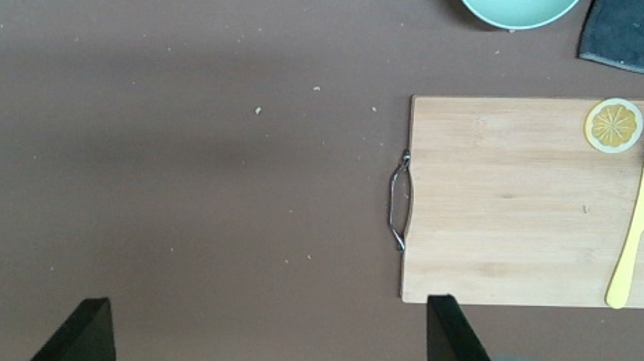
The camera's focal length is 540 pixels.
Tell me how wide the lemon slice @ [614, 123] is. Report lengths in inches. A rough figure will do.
Approximately 2 inches.
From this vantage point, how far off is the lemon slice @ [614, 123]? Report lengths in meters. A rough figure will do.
Approximately 0.55 meters.
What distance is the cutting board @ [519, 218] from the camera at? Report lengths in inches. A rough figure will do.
Approximately 23 inches.
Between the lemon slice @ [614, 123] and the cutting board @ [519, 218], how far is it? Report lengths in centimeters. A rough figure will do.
Approximately 14 centimeters.
